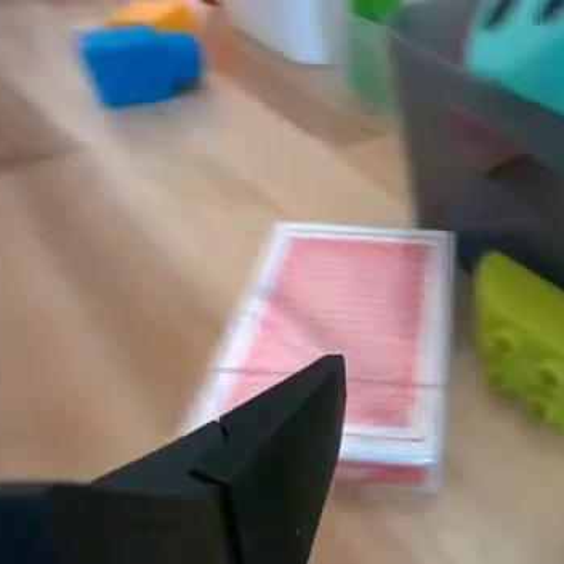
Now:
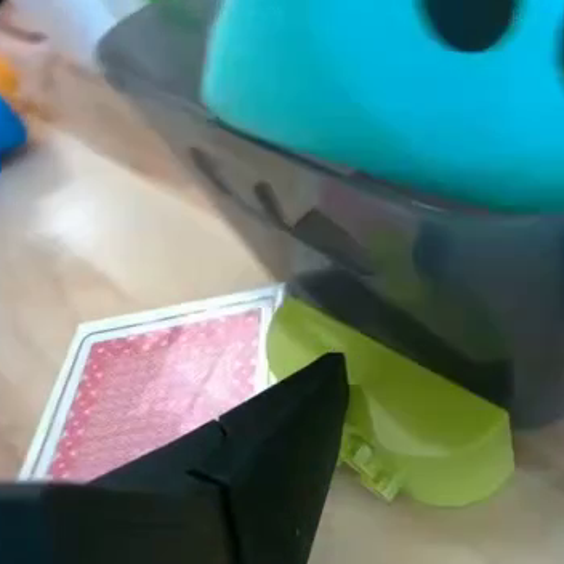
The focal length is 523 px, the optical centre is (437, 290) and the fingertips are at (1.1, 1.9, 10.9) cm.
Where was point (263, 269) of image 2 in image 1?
[413, 215]
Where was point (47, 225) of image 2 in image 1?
[214, 146]
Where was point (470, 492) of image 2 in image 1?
out of view
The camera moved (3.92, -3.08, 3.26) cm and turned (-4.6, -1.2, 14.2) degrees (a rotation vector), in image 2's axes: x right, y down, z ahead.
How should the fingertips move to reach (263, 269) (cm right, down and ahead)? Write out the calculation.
Match in image 1: (413, 215)
Lens distortion: small
Corrected for the turn = (413, 215) rotated by (4.6, 1.2, -14.2) degrees = (400, 179)
Parallax in x = 400 − 263 = 137 px
Pixels from centre = 400 − 437 = -37 px
Depth = (focal length × move right − pixels from centre × move ahead) ÷ parallax = (523 × 3.92 − (-37) × 3.26) ÷ 137 = (2050.16 − (-120.62)) ÷ 137 = 2170.78 ÷ 137 = 15.8 cm
Right of the camera = (x − centre x) × depth ÷ focal length = (263 − 437) × 15.8 ÷ 523 = -5.3 cm
Down from the camera = (y − centre y) × depth ÷ focal length = (269 − 290) × 15.8 ÷ 523 = -0.6 cm
Offset = (right, down, depth) − fingertips = (-5.3, -0.6, 15.8) − (1.1, 1.9, 10.9) = (-6.4, -2.5, 4.9) cm
Is that point where the fingertips would close? no
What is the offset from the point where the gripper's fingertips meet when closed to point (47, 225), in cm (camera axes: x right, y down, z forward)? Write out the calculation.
Match in image 1: (214, 146)
Lens distortion: small
Corrected for the turn = (214, 146) rotated by (4.6, 1.2, -14.2) degrees = (188, 161)
Parallax in x = 188 − 47 = 141 px
Pixels from centre = 188 − 437 = -249 px
Depth = (focal length × move right − pixels from centre × move ahead) ÷ parallax = (523 × 3.92 − (-249) × 3.26) ÷ 141 = (2050.16 − (-811.74)) ÷ 141 = 2861.9 ÷ 141 = 20.3 cm
Right of the camera ≈ -15.3 cm
Down from the camera ≈ -2.6 cm
Offset = (right, down, depth) − fingertips = (-15.3, -2.6, 20.3) − (1.1, 1.9, 10.9) = (-16.4, -4.5, 9.4) cm
Is that point where the fingertips would close? no
